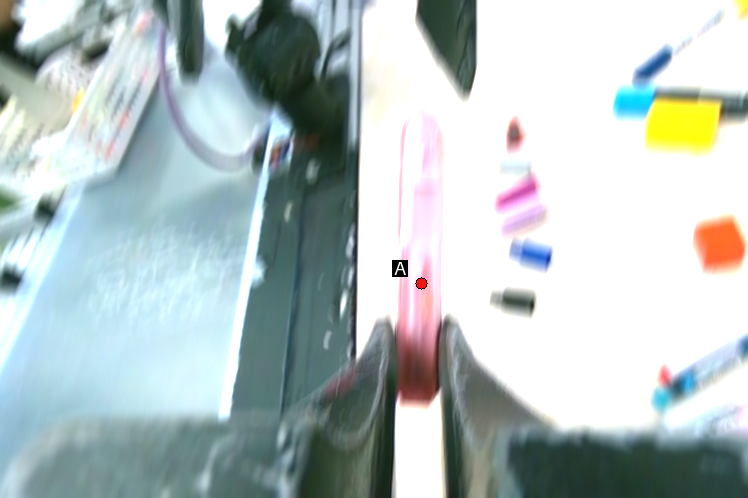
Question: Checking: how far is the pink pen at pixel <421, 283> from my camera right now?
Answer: Approximately 0.127 metres.

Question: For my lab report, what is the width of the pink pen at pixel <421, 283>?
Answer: Approximately 0.012 metres.

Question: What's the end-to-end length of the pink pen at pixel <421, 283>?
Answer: Approximately 0.083 metres.

